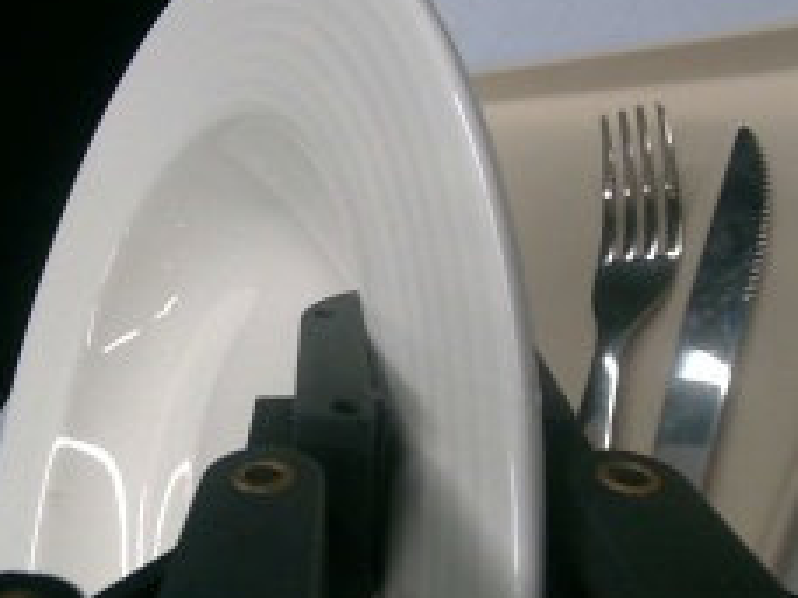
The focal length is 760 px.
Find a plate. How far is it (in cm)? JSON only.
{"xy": [288, 183], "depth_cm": 15.0}
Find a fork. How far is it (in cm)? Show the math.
Location: (638, 190)
Endpoints: (597, 275), (670, 281)
Size in pixels = √((670 - 597)² + (281 - 275)²) = 73 px
Actual size ≈ 2.1 cm
Distance = focal length × actual size / size in pixels = 760 × 2.1 / 73 = 21.9 cm
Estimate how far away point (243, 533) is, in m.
0.06
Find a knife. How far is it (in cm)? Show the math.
Location: (726, 278)
Endpoints: (692, 298), (746, 313)
Size in pixels = √((746 - 692)² + (313 - 298)²) = 56 px
Actual size ≈ 1.3 cm
Distance = focal length × actual size / size in pixels = 760 × 1.3 / 56 = 17.6 cm
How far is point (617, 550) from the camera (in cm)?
6.2
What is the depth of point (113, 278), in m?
0.20
